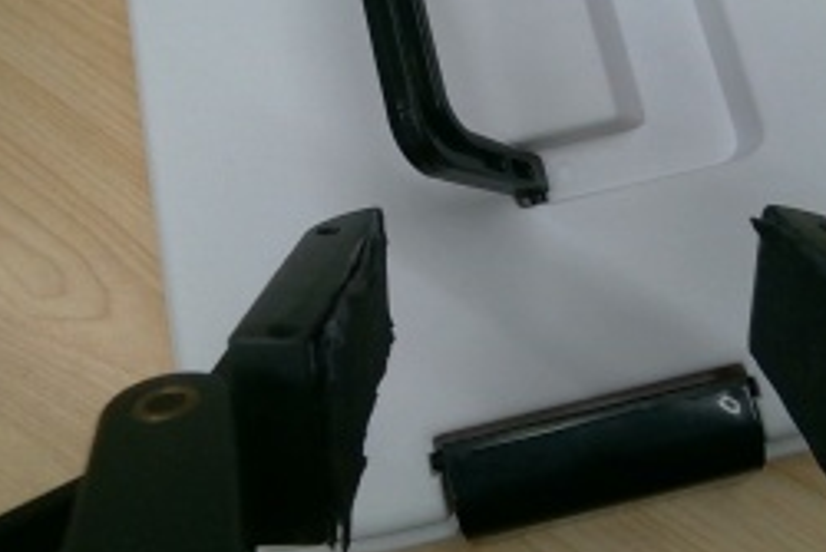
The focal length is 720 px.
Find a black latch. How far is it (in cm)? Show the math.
Location: (602, 454)
Edges: (444, 490), (758, 411)
Apparent size = √((758 - 444)² + (490 - 411)²) = 324 px
True size ≈ 7.0 cm
Distance = focal length · true size / apparent size = 720 · 7.0 / 324 = 15.6 cm
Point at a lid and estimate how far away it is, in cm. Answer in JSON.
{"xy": [308, 57], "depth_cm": 18.2}
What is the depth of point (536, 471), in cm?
15.5
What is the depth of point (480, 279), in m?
0.17
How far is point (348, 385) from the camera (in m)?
0.08
